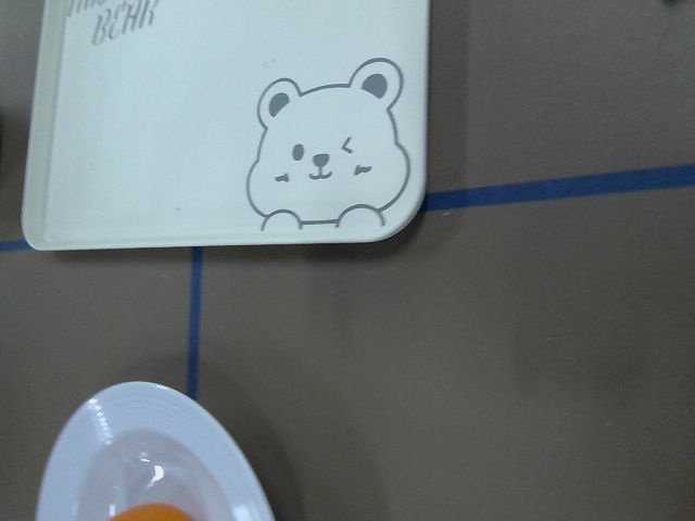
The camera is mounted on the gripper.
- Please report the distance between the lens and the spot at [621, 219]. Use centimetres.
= 22
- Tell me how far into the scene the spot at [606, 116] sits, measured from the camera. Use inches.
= 9
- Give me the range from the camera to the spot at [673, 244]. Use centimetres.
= 21
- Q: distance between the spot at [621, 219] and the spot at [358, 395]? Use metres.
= 0.16
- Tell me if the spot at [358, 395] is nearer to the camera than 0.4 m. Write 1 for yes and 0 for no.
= 1
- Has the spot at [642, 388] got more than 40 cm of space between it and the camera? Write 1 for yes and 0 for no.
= 0
